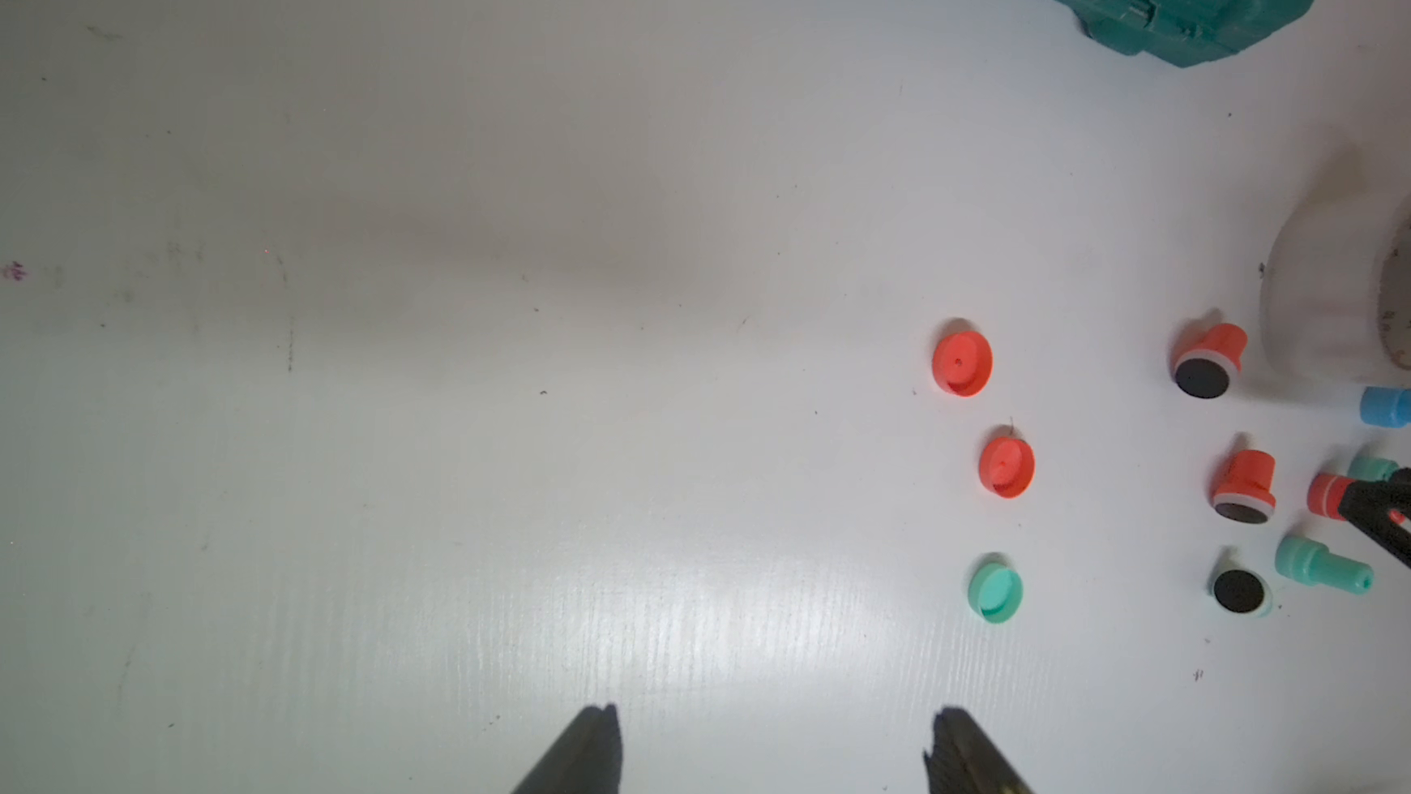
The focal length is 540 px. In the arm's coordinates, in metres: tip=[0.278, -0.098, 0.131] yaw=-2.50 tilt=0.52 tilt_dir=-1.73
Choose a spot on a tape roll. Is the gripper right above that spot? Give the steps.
Tape roll: pixel (1370, 269)
Where the gripper would land: (656, 535)
Error right in the image ~ 0.337 m
Error up in the image ~ 0.100 m
Image right, in the arm's axes = (cos(yaw), sin(yaw)) = (cos(-2.50), sin(-2.50)) = (-0.801, -0.598)
Image up, in the arm's axes = (-sin(yaw), cos(yaw)) = (0.598, -0.801)
Move = error right * image right + error up * image up = 0.337 * (-0.801, -0.598) + 0.100 * (0.598, -0.801) = (-0.210, -0.282) m
New position = tip + move = (0.278, -0.098) + (-0.210, -0.282) = (0.068, -0.380) m
Length of the move = sqrt((-0.210)**2 + (-0.282)**2) = 0.352 m
Lined up (within 0.02 m)? 0.352 >= 0.02, so no
